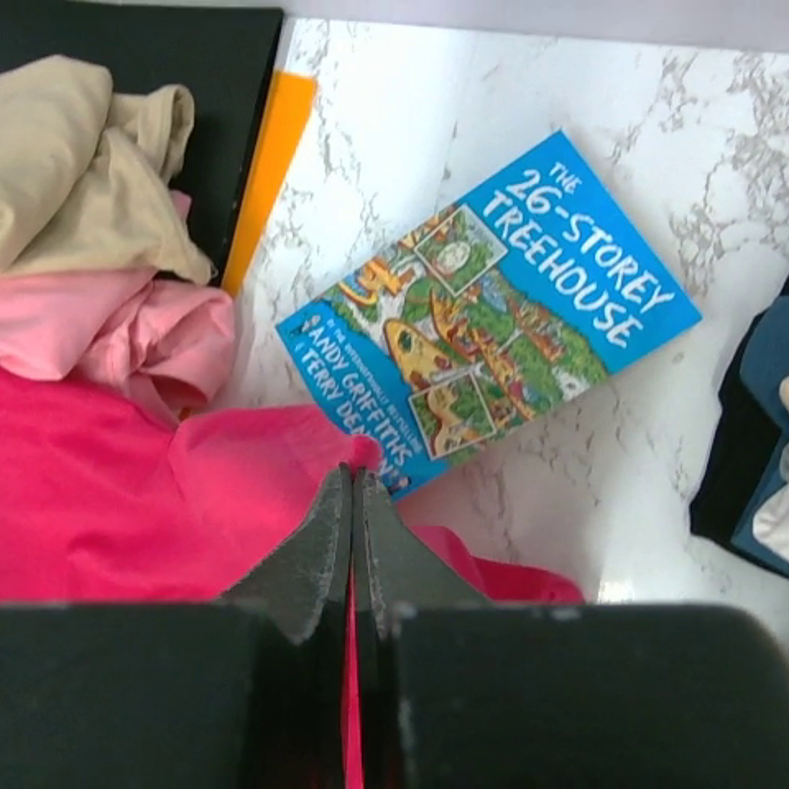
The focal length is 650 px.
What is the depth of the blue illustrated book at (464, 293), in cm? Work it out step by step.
Real size ~ 12.6 cm
Edges: (419, 226), (544, 411)
Size in the image = sqrt((544 - 419)**2 + (411 - 226)**2) = 223 px
Distance from the camera = focal length * real size / size in the image = 650 * 12.6 / 223 = 36.7 cm
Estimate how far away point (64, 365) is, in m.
0.35
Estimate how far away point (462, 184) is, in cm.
38.6
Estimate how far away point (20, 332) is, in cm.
35.0
